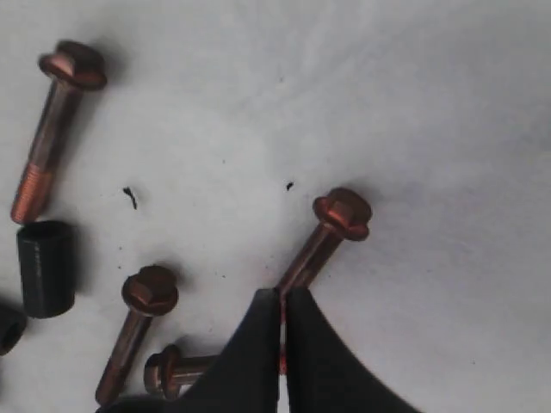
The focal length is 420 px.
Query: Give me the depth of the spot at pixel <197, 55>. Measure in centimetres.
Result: approx. 14.1 centimetres
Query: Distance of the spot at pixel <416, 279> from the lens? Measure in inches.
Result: approx. 6.0 inches
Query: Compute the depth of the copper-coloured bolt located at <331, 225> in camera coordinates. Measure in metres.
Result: approx. 0.139 metres
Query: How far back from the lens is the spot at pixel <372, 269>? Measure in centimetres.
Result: approx. 15.4 centimetres
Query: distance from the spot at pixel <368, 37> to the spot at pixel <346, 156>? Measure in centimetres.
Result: approx. 3.8 centimetres
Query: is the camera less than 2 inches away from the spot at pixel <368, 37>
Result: no
